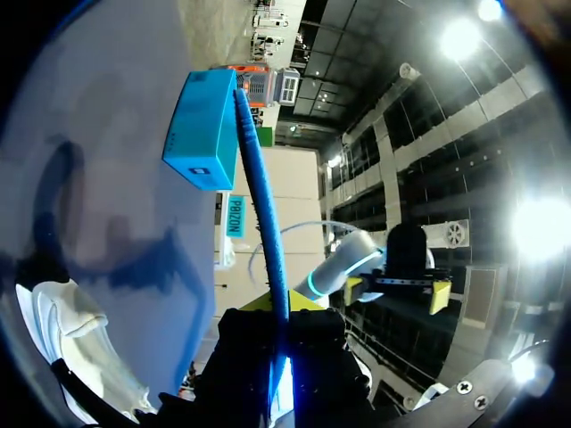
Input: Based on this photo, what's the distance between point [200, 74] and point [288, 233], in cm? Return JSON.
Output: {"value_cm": 214.9}
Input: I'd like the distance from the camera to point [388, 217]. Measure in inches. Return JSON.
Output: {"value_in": 197.7}
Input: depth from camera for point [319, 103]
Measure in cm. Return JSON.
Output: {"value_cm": 667.4}
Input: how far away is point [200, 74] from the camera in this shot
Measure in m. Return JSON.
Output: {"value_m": 0.387}
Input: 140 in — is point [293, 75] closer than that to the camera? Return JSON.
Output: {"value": true}
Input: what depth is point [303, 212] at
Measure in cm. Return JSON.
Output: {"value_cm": 262.4}
